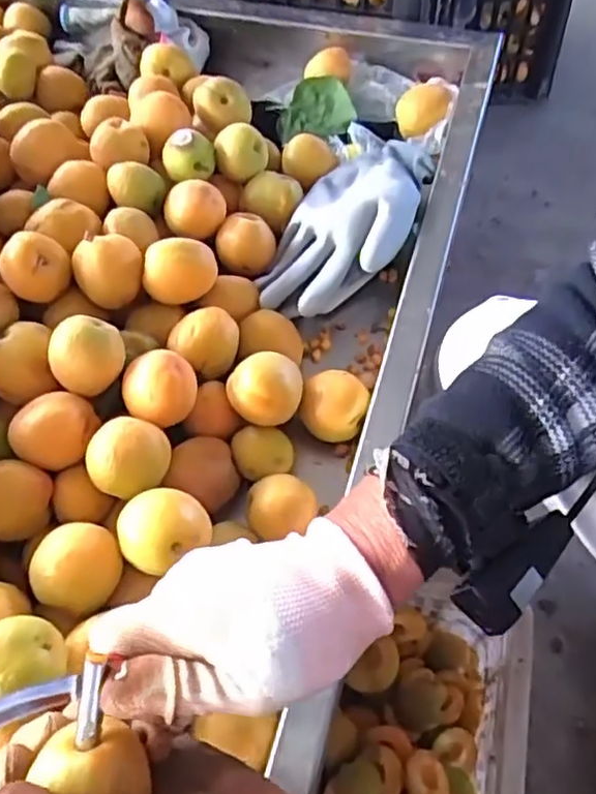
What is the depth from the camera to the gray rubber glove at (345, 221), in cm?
55.6
